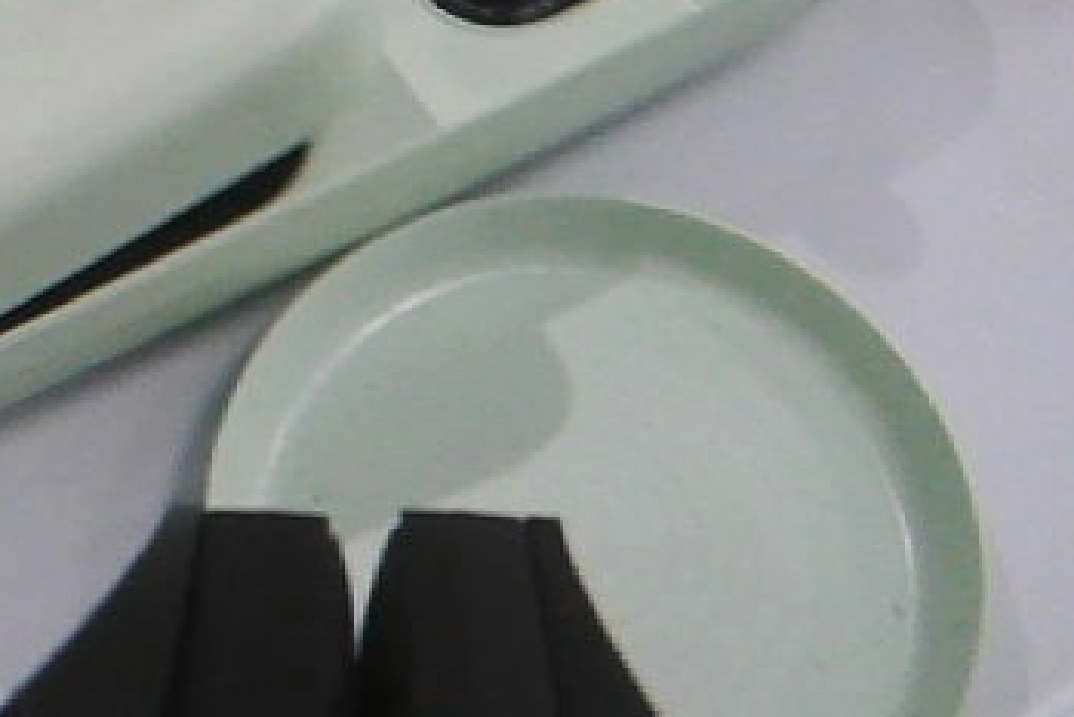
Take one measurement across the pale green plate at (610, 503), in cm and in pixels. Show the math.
True size ~ 18.1 cm
Edges: (330, 270), (967, 690)
Size in pixels = sqrt((967 - 330)**2 + (690 - 270)**2) = 763 px
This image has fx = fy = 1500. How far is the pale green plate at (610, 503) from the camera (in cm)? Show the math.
Distance = focal length * true size / size in pixels = 1500 * 18.1 / 763 = 35.6 cm
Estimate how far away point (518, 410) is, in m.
0.39
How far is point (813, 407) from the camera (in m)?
0.39
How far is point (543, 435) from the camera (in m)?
0.39
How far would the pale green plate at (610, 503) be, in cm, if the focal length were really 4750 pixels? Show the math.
Distance = focal length * true size / size in pixels = 4750 * 18.1 / 763 = 112.7 cm
